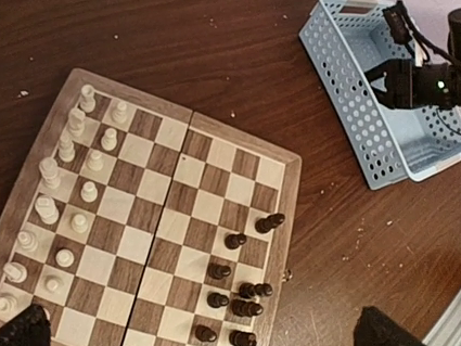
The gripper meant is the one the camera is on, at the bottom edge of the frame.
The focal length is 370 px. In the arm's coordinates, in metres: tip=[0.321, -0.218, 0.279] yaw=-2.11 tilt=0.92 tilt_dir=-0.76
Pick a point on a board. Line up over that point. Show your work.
Board: pixel (183, 181)
Going straight down, the gripper lands at: (126, 315)
Gap right in the image: about 0.049 m
Gap up in the image: about 0.136 m
Image right, in the arm's axes = (cos(yaw), sin(yaw)) = (cos(-2.11), sin(-2.11)) = (-0.513, -0.858)
Image up, in the arm's axes = (-sin(yaw), cos(yaw)) = (0.858, -0.513)
Move = gap right * image right + gap up * image up = 0.049 * (-0.513, -0.858) + 0.136 * (0.858, -0.513) = (0.092, -0.112) m
Target = tip + move = (0.321, -0.218) + (0.092, -0.112) = (0.413, -0.330) m
Length of the move = sqrt(0.092^2 + (-0.112)^2) = 0.145 m
Lined up before the move (within 0.02 m)? 0.145 >= 0.02, so no
